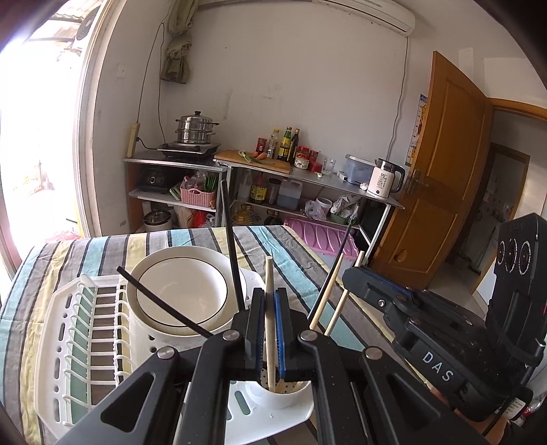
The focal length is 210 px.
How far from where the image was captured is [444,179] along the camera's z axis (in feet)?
3.60

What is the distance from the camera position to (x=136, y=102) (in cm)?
94.1

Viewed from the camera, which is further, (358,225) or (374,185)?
(358,225)

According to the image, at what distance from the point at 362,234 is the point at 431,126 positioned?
0.98 m

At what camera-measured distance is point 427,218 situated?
126.6 centimetres

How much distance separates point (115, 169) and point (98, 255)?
3.458 ft

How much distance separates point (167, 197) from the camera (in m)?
1.26

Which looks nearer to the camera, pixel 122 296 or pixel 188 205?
pixel 122 296

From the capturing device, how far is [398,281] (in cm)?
157.9

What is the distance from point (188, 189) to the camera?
119.3 centimetres

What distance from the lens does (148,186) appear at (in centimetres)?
127.7

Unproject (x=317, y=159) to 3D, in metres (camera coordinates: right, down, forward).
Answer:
(0.354, -0.607, 1.483)

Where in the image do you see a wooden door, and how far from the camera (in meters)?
(438, 171), 1.076 meters

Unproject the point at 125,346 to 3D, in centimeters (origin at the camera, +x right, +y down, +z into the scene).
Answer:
(-19.2, 14.1, 20.1)

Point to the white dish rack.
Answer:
(58, 342)

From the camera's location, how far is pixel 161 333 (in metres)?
0.18

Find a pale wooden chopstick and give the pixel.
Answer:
[269,274]

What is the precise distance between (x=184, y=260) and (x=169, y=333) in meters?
0.12

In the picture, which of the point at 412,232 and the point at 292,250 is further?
the point at 412,232

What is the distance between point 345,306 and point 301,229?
3.658ft

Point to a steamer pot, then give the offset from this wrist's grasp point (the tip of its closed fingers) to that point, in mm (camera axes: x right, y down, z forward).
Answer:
(197, 128), offset (-466, -734, 1007)

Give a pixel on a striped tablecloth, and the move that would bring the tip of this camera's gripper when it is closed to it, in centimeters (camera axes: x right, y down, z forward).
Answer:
[291, 246], offset (5.0, -1.7, 38.5)

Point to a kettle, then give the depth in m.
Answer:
(385, 178), 1.084 m
